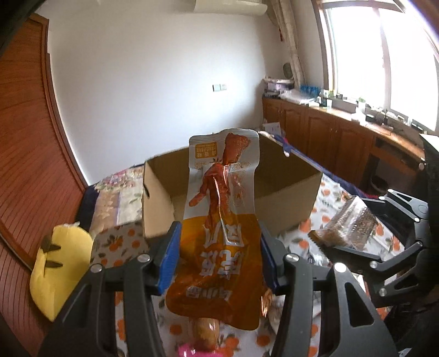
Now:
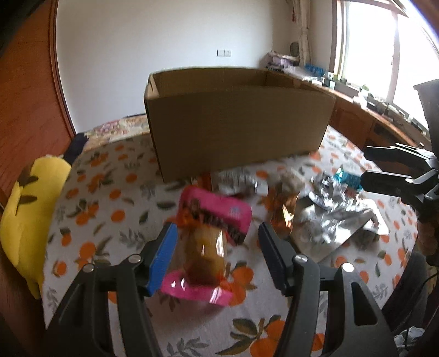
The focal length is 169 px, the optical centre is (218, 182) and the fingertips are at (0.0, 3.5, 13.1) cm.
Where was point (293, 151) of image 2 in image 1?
[282, 229]
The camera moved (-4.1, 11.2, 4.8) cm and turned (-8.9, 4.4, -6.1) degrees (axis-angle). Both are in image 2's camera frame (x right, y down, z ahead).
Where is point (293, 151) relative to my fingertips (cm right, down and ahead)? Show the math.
In image 1: (282, 229)
Lens distortion: too large to triangulate
Depth: about 27.8 cm
Right of the camera: about 13.4 cm
Down from the camera: about -5.4 cm
From the fingertips = (right, down, depth) - fingertips = (13.4, -5.4, 27.8) - (0.0, 3.5, 13.1) = (13.4, -8.9, 14.7) cm
Between the fingers? no
